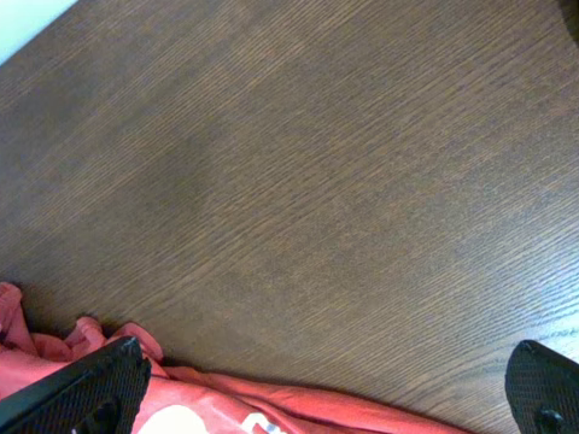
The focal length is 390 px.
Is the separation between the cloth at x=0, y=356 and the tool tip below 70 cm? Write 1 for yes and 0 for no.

1

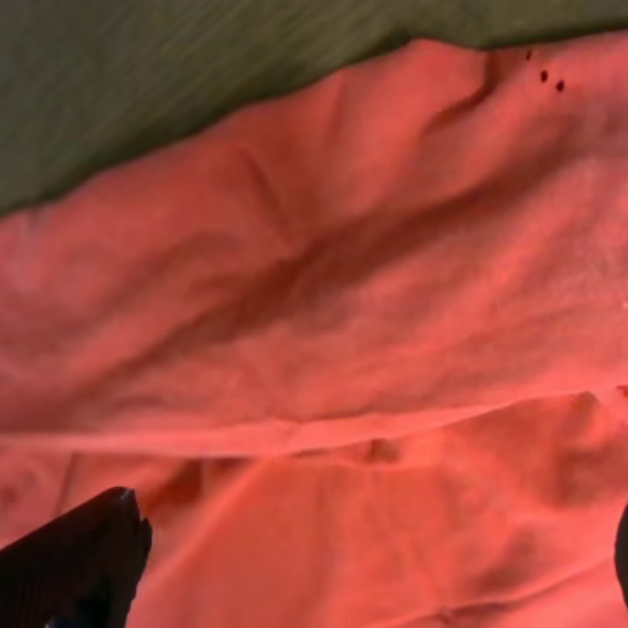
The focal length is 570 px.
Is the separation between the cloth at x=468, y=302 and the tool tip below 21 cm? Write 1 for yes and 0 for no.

1

